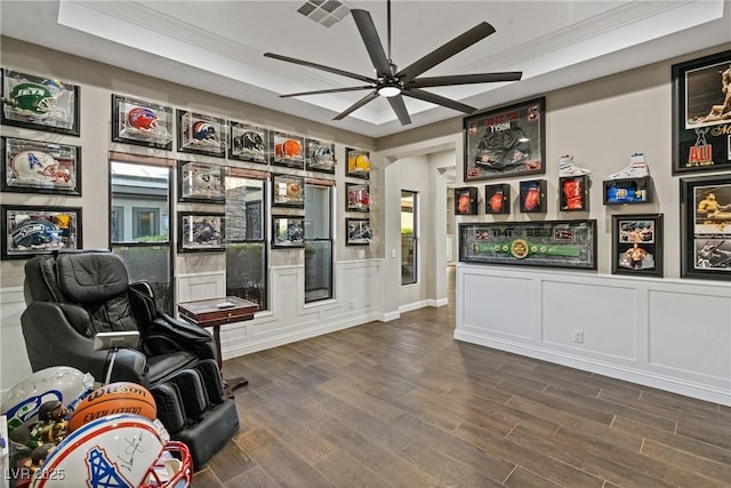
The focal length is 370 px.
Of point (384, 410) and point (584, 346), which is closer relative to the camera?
point (384, 410)

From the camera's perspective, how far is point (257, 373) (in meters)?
3.80

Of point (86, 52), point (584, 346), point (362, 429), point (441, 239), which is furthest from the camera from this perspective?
point (441, 239)

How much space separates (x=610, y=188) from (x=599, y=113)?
807 millimetres

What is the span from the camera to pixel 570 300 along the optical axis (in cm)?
397

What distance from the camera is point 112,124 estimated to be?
3453mm

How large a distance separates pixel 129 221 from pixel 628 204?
4.89 metres

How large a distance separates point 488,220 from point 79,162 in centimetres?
438

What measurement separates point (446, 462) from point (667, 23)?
3.78 m

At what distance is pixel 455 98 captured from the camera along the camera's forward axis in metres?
4.43

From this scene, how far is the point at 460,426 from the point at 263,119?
13.1 ft

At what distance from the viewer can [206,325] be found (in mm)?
3031

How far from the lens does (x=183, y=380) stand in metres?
2.38

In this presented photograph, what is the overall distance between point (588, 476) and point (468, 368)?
5.68 ft

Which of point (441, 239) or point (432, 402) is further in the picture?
point (441, 239)

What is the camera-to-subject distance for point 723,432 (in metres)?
2.65

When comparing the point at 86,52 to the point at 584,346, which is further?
the point at 584,346

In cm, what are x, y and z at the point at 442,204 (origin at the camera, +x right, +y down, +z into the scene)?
(152, -79, 723)

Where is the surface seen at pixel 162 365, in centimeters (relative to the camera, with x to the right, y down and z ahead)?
(-140, 84, 253)

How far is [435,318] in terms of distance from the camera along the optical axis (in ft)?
20.3

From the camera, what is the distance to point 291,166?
4828mm

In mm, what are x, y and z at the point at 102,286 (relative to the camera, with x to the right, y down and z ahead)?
(-1991, 320, 2770)

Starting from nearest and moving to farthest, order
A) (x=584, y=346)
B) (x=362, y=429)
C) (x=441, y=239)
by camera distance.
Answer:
(x=362, y=429) → (x=584, y=346) → (x=441, y=239)
